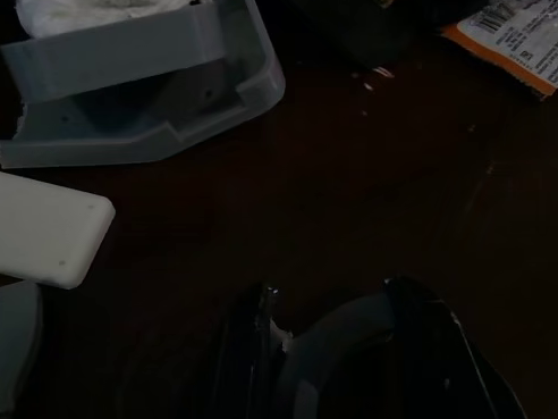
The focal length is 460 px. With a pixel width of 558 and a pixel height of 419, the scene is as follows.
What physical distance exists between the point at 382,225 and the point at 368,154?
0.026 metres

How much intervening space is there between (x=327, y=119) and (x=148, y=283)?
0.256 feet

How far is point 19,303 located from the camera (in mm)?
108

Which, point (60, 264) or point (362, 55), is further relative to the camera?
point (362, 55)

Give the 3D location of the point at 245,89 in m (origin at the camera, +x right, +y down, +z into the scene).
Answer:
(-0.010, -0.037, 0.144)

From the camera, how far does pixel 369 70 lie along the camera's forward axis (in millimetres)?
166

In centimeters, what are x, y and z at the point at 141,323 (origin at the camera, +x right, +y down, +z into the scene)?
(-3.4, 2.8, 11.4)

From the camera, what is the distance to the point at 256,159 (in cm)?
14.5

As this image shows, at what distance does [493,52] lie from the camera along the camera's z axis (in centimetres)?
16.4

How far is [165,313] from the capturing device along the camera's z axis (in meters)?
0.116

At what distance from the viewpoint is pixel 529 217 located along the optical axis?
132 millimetres

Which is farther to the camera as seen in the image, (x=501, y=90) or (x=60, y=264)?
(x=501, y=90)

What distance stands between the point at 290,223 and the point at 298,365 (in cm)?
4.6

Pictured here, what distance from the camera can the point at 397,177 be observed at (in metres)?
0.142

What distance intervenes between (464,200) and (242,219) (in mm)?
65

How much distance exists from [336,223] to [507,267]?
0.048 m

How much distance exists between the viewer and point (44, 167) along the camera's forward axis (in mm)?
141

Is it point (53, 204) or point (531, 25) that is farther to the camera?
point (531, 25)

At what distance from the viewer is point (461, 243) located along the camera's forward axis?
12.7 centimetres

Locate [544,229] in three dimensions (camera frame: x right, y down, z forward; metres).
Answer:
(0.076, 0.006, 0.130)

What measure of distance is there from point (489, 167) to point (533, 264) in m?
0.034
